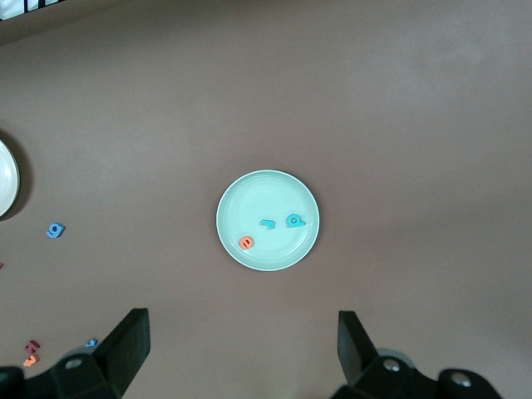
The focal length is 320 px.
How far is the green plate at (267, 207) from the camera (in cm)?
62.1
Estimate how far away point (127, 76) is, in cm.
61.1
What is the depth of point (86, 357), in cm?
10.9
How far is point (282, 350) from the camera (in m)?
0.685
